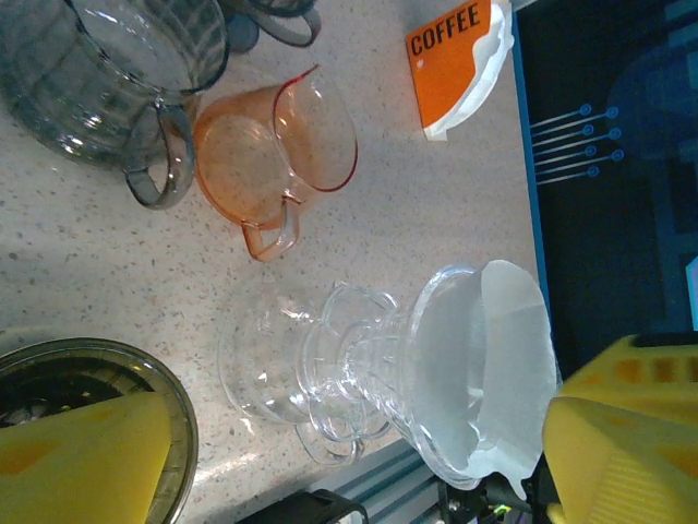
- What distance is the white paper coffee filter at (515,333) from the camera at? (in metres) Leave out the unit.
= 0.192
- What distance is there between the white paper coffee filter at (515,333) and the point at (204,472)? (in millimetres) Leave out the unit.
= 226
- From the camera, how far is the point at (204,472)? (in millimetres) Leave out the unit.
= 286
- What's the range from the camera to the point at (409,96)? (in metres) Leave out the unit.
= 0.510
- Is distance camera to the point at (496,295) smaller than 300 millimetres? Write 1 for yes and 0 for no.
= 1
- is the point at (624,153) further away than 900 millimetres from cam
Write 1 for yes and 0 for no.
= 0
